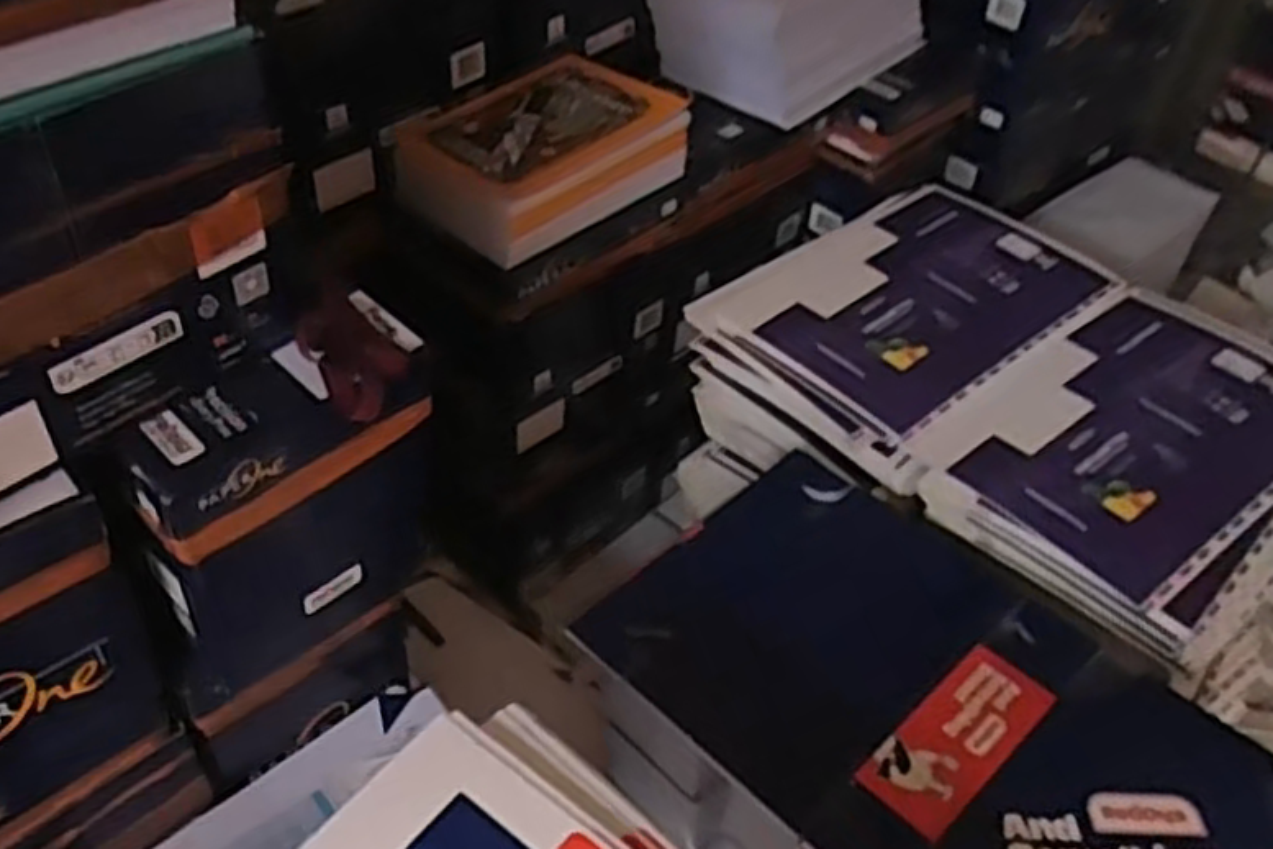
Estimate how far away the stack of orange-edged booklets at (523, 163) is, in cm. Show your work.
Edges: (413, 213), (687, 98)
True size: about 36.2 cm
Apparent size = sqrt((687 - 413)^2 + (213 - 98)^2) = 297 px
Focal length: about 1080 px
Depth = focal length * true size / apparent size = 1080 * 36.2 / 297 = 131.6 cm
